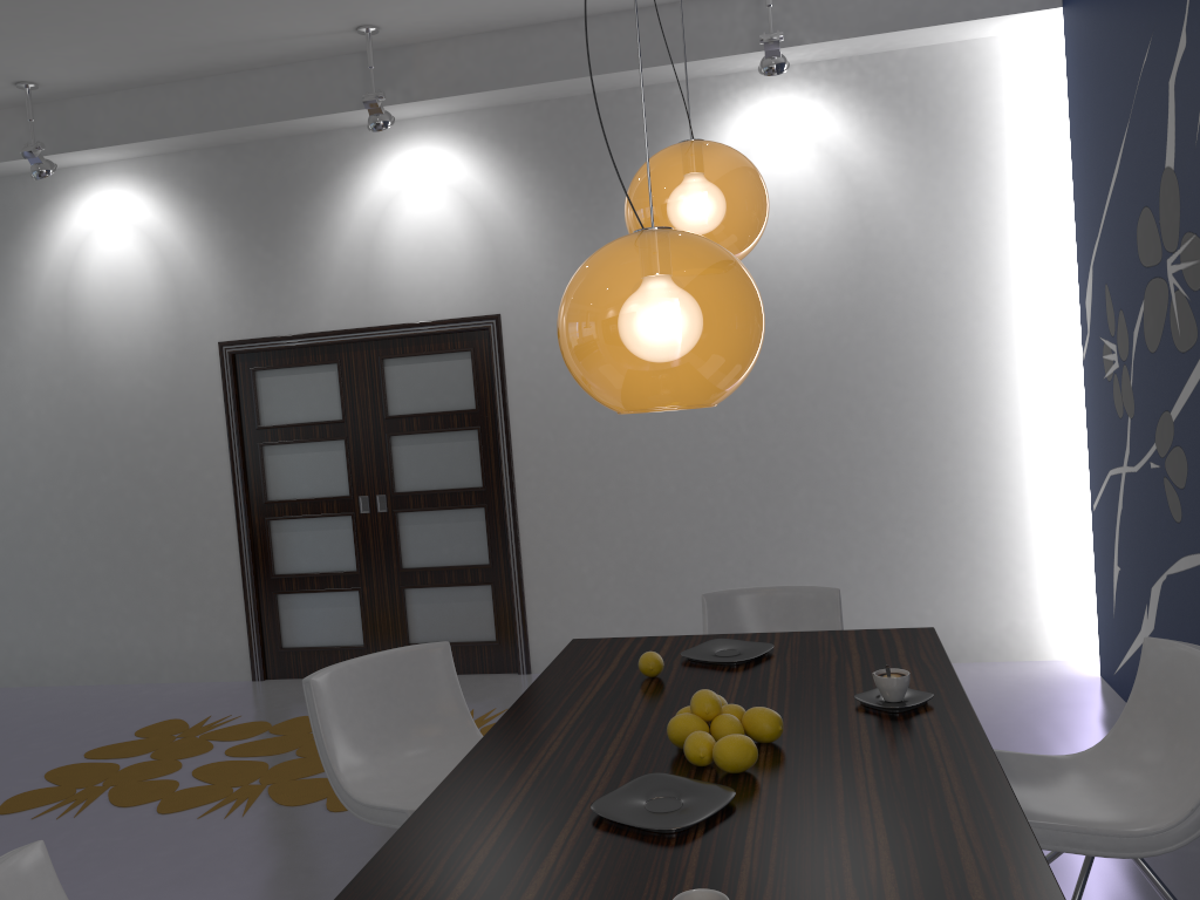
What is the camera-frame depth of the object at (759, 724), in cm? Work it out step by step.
Edge pixels: (741, 722), (783, 722)
True size parallel to the image plane ≈ 9.0 cm
Size in pixels = 783 − 741 = 42 px
Focal length ≈ 1040 px
Depth = focal length × true size ÷ size in pixels = 1040 × 9.0 ÷ 42 = 222.9 cm
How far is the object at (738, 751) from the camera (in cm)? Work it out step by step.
Edge pixels: (712, 753), (758, 753)
True size parallel to the image plane ≈ 9.2 cm
Size in pixels = 758 − 712 = 46 px
Depth = focal length × true size ÷ size in pixels = 1040 × 9.2 ÷ 46 = 208.0 cm
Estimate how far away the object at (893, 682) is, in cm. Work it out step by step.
Edge pixels: (873, 680), (909, 680)
True size parallel to the image plane ≈ 8.6 cm
Size in pixels = 909 − 873 = 36 px
Depth = focal length × true size ÷ size in pixels = 1040 × 8.6 ÷ 36 = 248.4 cm
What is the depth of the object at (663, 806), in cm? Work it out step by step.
Edge pixels: (591, 808), (734, 791)
True size parallel to the image plane ≈ 26.9 cm
Size in pixels = √((734 − 591)² + (808 − 791)²) = 144 px
Depth = focal length × true size ÷ size in pixels = 1040 × 26.9 ÷ 144 = 194.3 cm
